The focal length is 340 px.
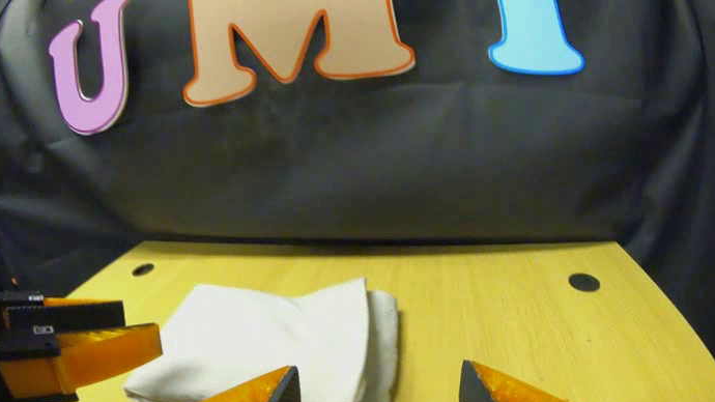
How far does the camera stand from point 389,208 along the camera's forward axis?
0.580 m

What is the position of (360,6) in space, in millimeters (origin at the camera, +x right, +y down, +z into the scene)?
(-2, -348, 439)

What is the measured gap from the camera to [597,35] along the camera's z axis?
1.287ft

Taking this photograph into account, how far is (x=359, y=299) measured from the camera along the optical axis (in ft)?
1.259

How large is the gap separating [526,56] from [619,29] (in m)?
0.218

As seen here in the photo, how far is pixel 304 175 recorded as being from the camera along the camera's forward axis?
0.576 meters

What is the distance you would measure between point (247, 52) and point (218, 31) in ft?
0.228

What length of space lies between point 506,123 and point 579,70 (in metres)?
0.181

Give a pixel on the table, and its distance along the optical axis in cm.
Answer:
(542, 338), 34.3 cm

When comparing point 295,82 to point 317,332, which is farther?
point 295,82

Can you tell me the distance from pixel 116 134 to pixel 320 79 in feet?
1.429

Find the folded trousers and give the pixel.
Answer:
(273, 348)

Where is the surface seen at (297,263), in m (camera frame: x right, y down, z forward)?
(-0.115, 0.134, 0.617)

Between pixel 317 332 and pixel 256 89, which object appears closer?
pixel 317 332

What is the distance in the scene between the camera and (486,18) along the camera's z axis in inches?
16.97

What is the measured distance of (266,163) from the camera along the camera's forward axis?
1.881 ft

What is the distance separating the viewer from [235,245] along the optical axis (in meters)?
0.725

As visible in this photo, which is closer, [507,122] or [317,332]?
[317,332]

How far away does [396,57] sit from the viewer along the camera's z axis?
47.7 cm
